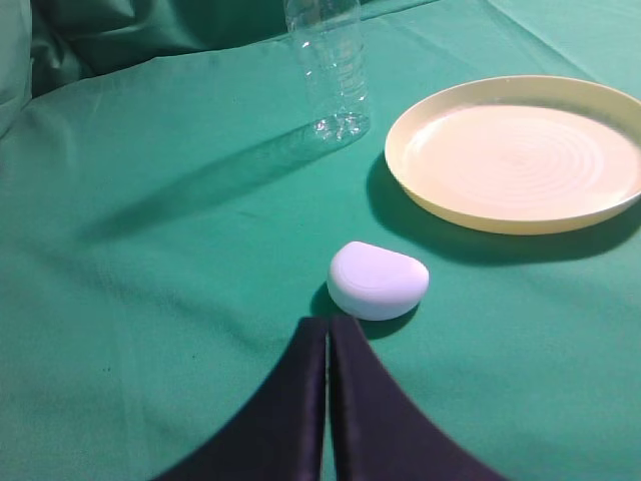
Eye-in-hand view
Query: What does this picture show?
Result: A pale round plate, a clear bottle and a small white rounded object sit on a green cloth-covered surface, with a dark gripper part in the foreground.
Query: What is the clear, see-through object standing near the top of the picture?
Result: A plastic bottle
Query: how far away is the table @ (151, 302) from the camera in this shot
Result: The scene depth at the table @ (151, 302) is 34.7 cm.
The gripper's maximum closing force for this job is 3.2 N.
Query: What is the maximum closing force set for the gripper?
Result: 3.2 N
